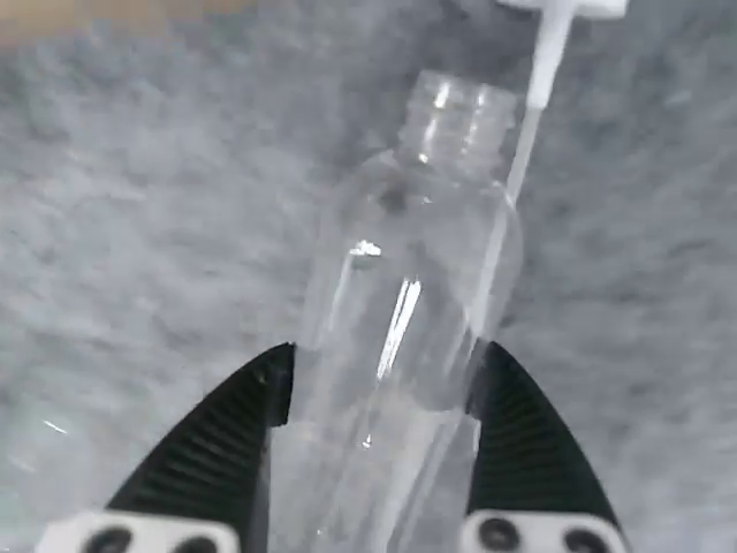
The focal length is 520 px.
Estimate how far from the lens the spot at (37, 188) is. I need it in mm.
It's about 128mm away.
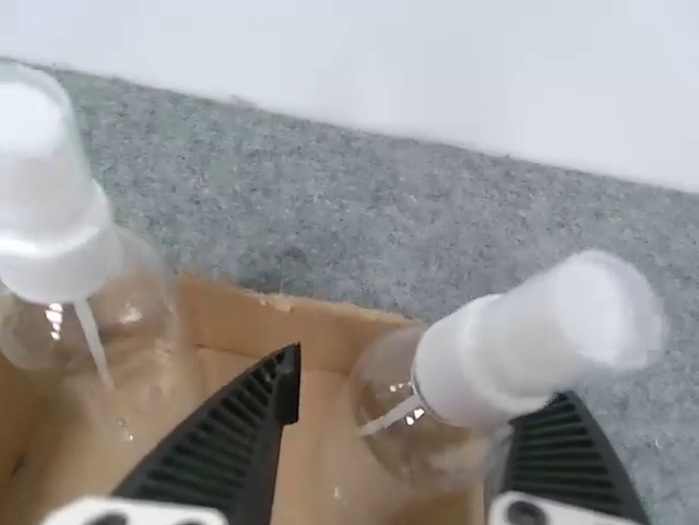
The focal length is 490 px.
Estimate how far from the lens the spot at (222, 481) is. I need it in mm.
It's about 83mm away.
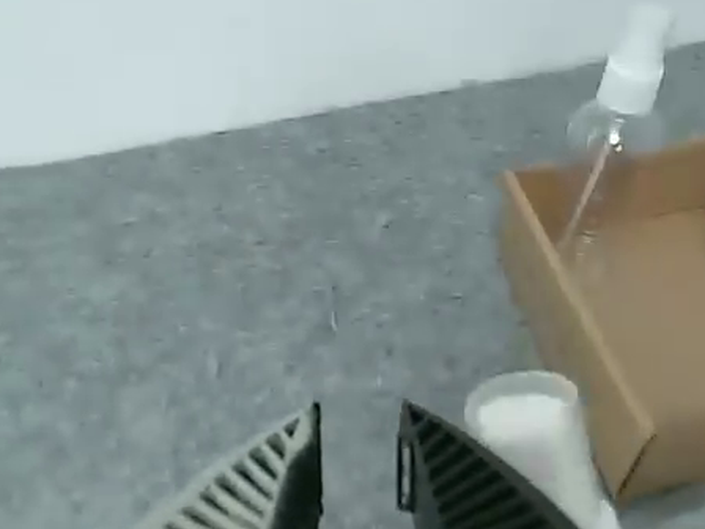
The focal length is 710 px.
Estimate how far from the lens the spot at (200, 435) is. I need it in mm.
It's about 284mm away.
